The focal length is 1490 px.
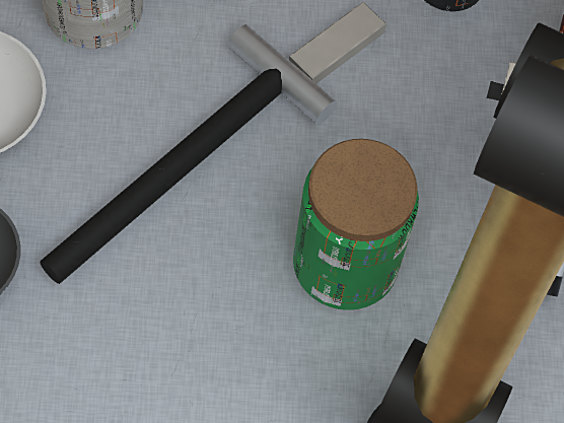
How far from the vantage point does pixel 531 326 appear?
4.102 ft

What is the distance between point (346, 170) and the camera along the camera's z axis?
3.736 feet

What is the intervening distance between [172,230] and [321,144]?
6.09 inches

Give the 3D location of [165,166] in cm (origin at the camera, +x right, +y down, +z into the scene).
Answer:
(-9.9, -3.8, 126.8)

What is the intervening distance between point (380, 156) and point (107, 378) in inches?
11.33

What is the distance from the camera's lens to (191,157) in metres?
1.276

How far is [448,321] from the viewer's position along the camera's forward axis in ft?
3.138

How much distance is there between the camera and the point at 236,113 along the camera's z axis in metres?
1.296

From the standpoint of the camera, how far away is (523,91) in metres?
0.786

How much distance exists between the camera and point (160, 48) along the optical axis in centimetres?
135.0

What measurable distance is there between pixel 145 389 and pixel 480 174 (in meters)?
0.476

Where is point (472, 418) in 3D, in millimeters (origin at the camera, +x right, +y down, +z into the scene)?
(133, 144, 1039)

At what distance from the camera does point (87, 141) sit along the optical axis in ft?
4.276

